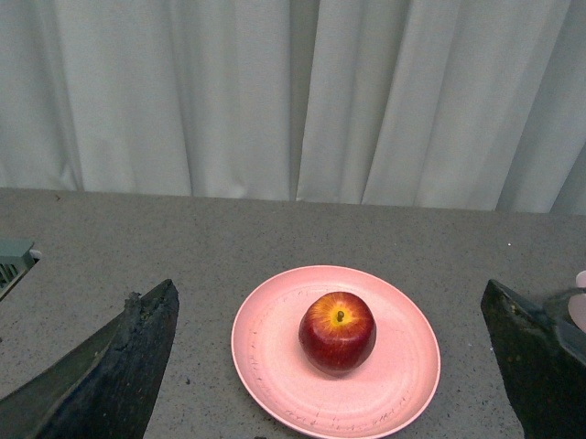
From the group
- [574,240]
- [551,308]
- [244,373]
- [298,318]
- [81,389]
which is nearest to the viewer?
[81,389]

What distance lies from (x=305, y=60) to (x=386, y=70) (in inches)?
5.12

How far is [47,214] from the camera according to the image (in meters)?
0.623

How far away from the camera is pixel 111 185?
0.691 m

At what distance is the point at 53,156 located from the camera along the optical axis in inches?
26.04

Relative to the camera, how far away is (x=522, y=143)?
0.664 meters

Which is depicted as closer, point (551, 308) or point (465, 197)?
point (551, 308)

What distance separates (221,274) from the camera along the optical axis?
51.9 cm

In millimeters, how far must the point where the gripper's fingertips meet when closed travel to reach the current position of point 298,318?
362

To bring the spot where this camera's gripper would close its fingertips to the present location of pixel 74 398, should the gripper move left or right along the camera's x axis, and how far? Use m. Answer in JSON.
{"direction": "left", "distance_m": 0.047}

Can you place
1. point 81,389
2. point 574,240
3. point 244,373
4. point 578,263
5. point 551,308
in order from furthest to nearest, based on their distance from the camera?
1. point 574,240
2. point 578,263
3. point 551,308
4. point 244,373
5. point 81,389

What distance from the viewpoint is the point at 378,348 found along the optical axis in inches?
16.46

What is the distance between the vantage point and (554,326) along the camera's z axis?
0.255ft

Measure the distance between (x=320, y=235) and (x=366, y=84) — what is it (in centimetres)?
25.6

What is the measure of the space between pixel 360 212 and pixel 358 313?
1.116ft

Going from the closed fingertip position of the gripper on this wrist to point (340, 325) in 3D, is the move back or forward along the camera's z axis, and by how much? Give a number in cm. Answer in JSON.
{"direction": "forward", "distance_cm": 25.7}

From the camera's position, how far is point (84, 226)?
601mm

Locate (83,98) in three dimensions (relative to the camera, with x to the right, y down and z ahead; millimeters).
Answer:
(-343, -209, 597)

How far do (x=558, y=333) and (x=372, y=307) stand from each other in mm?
402

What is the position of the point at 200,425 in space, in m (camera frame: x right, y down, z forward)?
(-0.086, 0.188, 0.340)

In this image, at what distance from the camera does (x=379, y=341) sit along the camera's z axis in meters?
0.427

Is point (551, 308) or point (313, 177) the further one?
point (313, 177)

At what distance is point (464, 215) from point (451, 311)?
28.2 cm

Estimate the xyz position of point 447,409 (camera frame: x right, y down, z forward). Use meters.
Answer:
(0.157, 0.187, 0.368)

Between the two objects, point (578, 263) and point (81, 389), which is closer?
point (81, 389)

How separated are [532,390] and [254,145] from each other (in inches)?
23.58

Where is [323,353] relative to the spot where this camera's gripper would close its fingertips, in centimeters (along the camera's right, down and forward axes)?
(2.0, 10.5, 25.1)
